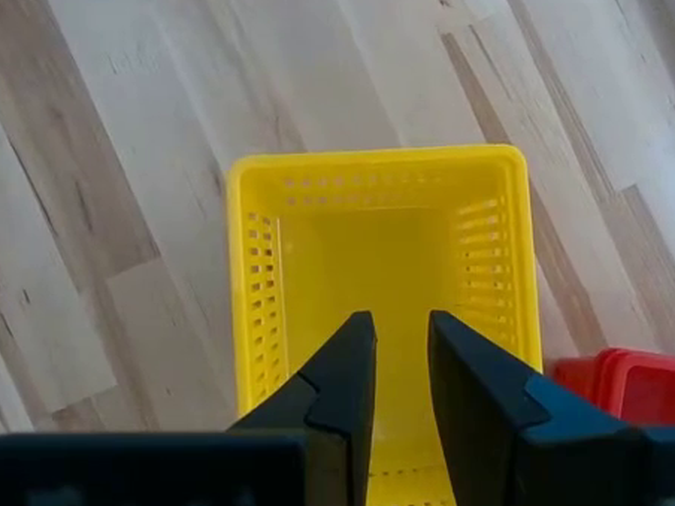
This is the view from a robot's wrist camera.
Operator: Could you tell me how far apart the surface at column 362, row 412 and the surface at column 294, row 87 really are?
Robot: Estimated: 8.3 inches.
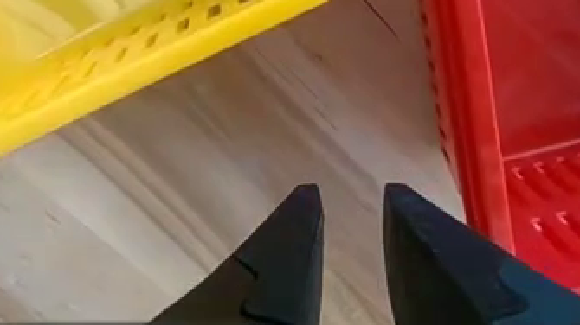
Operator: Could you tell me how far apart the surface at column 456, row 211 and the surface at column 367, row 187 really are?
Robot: Estimated: 1.3 inches.
